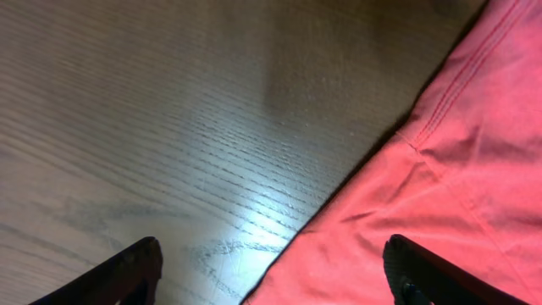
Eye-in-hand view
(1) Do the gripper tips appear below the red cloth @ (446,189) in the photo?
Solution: yes
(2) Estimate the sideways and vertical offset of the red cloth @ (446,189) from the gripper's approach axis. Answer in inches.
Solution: 4.7 in right, then 1.3 in down
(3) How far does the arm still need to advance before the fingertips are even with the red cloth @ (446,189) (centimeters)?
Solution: 8.6 cm
